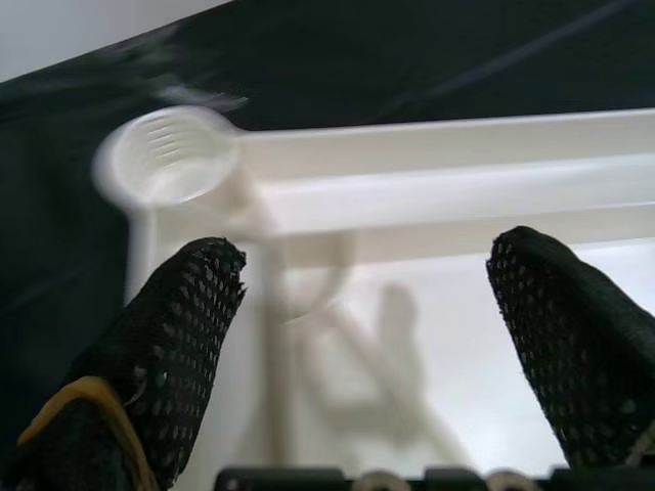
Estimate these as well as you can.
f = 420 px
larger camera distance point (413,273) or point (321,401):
Point (413,273).
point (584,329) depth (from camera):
6.6 cm.
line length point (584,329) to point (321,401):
12.4 cm.
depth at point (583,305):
6.8 cm.
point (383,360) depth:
17.9 cm.
